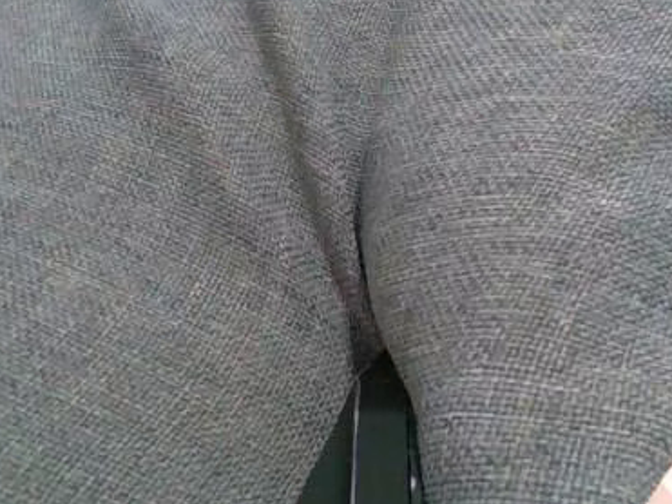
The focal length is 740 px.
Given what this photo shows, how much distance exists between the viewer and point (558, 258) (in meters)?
0.076

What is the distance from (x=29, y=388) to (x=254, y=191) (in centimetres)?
4.0

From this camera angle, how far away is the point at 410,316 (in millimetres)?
84

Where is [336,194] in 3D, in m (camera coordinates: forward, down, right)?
(0.106, -0.008, 0.000)

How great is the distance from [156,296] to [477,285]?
0.149ft

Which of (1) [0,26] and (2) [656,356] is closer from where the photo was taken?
(2) [656,356]

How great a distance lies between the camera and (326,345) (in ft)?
0.328

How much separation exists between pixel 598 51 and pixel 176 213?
0.062 m

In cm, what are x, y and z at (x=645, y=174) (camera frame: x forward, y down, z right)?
(8.3, -0.9, 3.6)

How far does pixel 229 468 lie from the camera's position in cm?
8.8

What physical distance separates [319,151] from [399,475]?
53mm

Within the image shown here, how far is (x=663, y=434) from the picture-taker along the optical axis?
2.62 inches

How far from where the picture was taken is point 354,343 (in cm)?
10.1

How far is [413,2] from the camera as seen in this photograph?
0.367ft

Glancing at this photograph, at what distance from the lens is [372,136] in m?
0.107

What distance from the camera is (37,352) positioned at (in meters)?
0.094

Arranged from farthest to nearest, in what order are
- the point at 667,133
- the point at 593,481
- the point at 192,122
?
the point at 192,122
the point at 667,133
the point at 593,481

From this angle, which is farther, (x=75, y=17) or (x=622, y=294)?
(x=75, y=17)

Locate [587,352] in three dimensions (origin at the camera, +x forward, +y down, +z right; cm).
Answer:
(7.0, 1.0, 2.5)

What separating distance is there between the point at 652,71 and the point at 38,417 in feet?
0.282

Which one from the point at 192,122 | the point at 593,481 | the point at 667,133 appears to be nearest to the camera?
the point at 593,481

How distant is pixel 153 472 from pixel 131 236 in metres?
0.035

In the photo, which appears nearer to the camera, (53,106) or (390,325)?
(390,325)
